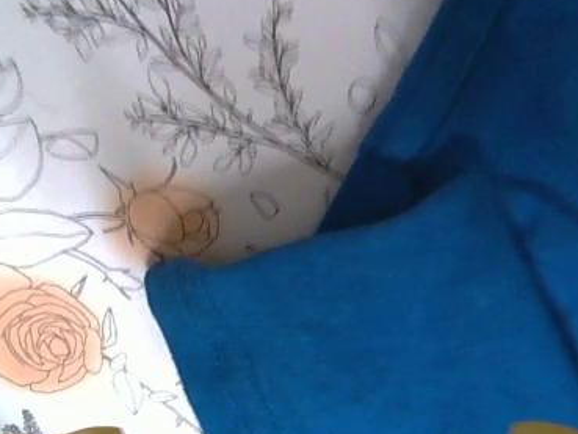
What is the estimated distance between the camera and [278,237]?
13.4cm

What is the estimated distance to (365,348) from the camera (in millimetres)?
133

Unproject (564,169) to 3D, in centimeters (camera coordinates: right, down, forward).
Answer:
(6.2, -1.1, 13.5)

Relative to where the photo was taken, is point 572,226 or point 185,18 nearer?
point 185,18

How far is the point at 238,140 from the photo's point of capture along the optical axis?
126 millimetres

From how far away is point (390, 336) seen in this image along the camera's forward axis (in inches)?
5.21

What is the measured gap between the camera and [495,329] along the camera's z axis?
137 mm

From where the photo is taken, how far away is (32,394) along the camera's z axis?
0.456 feet

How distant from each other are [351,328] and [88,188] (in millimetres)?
62

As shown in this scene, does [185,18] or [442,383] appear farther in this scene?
[442,383]

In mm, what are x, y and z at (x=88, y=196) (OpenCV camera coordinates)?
(-41, -4, 126)

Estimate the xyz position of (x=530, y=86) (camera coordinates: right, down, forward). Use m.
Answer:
(0.051, -0.028, 0.128)

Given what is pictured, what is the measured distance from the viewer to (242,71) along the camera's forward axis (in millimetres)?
122

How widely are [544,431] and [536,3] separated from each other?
8.5cm

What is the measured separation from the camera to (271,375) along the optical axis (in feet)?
0.435

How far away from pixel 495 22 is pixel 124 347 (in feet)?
0.347

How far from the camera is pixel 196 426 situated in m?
0.147

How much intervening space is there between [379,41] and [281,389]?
0.252 feet

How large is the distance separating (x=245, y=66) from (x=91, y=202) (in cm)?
4.2

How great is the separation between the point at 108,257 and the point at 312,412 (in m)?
0.057
